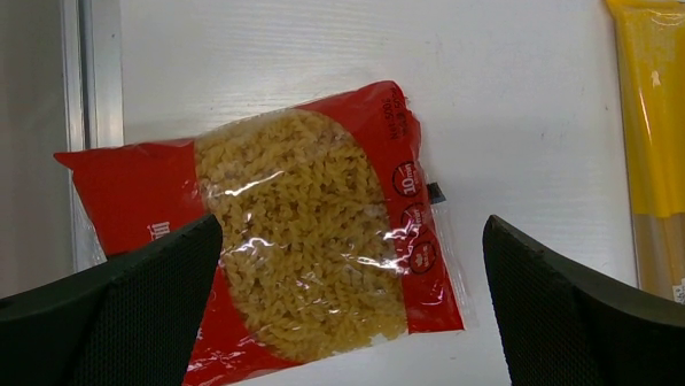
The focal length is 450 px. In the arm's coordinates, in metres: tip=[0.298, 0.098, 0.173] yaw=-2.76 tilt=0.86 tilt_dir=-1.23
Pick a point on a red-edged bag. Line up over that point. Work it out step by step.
Red-edged bag: at (305, 225)
Spot straight below the gripper: (347, 194)
Error right in the image ≈ -0.024 m
Error up in the image ≈ -0.019 m
Image right, in the arm's axes = (cos(yaw), sin(yaw)) = (cos(-2.76), sin(-2.76)) = (-0.928, -0.372)
Image up, in the arm's axes = (-sin(yaw), cos(yaw)) = (0.372, -0.928)
Move = error right × image right + error up × image up = -0.024 × (-0.928, -0.372) + (-0.019) × (0.372, -0.928) = (0.015, 0.027) m
New position = tip + move = (0.298, 0.098) + (0.015, 0.027) = (0.313, 0.125) m
Length of the move = √(0.015² + 0.027²) = 0.031 m
Lined up already (within 0.02 m)? 0.031 ≥ 0.02, so no
